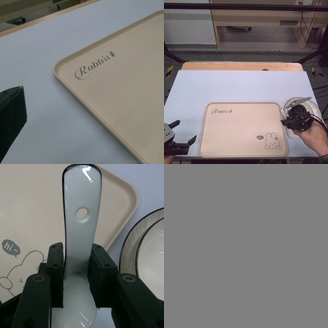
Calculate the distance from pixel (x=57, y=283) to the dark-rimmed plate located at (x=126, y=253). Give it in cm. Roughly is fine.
~13 centimetres

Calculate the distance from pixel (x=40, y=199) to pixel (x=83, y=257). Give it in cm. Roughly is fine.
~17 centimetres

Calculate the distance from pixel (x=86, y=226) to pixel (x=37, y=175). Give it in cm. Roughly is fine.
~19 centimetres

